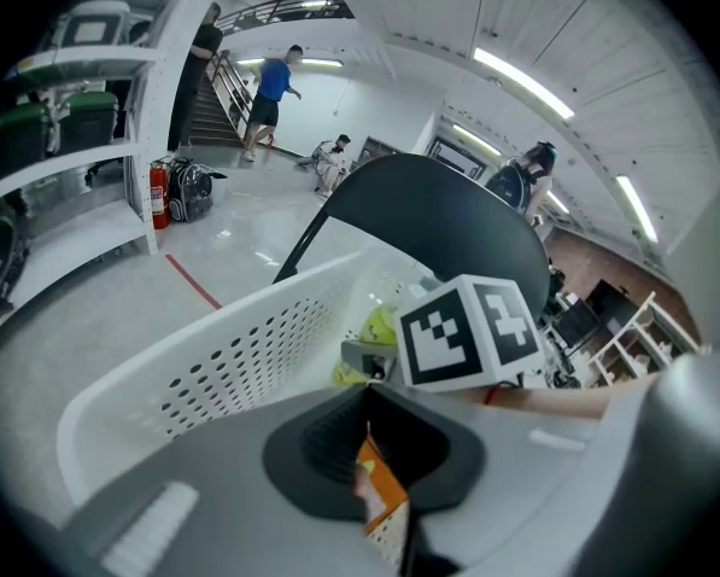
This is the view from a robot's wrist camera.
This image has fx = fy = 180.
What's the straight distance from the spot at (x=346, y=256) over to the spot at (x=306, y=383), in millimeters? 216 mm
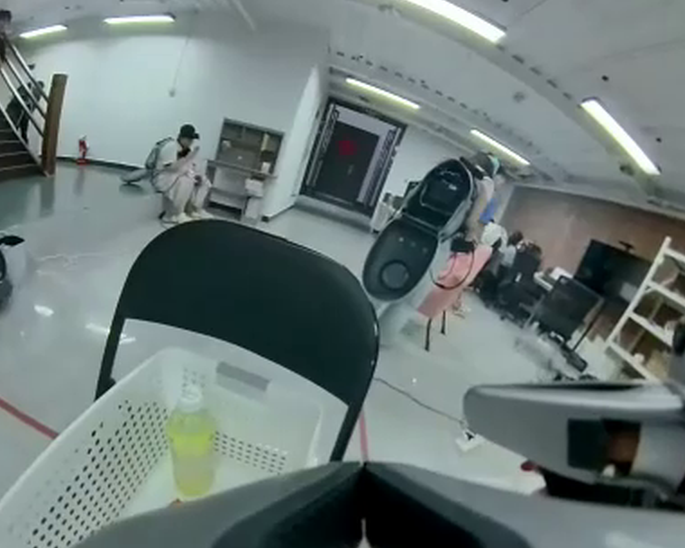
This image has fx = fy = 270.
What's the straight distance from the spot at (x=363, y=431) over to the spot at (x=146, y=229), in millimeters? 2705 mm
